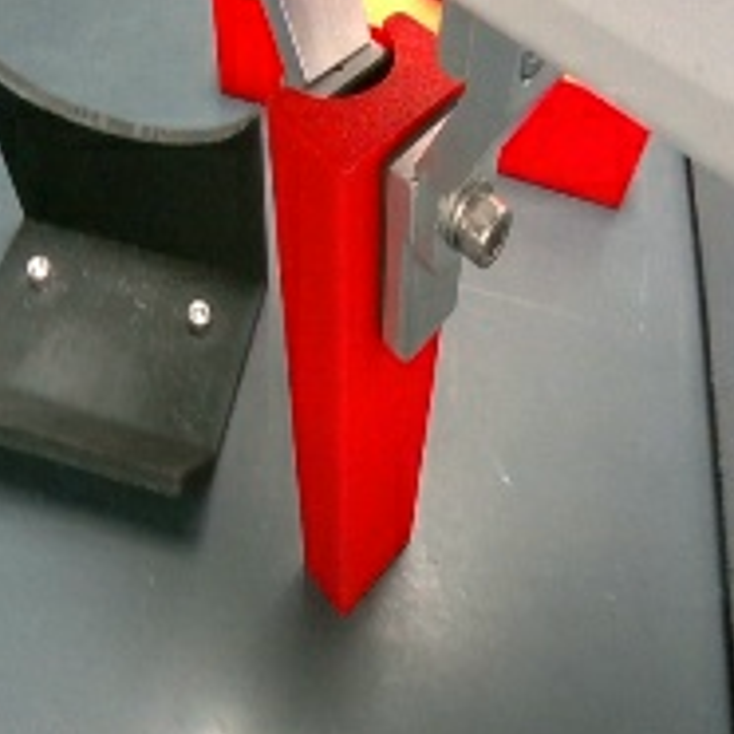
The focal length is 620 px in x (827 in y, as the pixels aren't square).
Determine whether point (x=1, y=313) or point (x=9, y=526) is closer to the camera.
point (x=9, y=526)
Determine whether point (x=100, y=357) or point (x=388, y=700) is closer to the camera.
point (x=388, y=700)
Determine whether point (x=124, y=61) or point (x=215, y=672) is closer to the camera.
point (x=215, y=672)
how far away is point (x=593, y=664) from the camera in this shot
22.7 cm
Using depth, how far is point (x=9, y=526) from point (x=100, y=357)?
6.2 cm
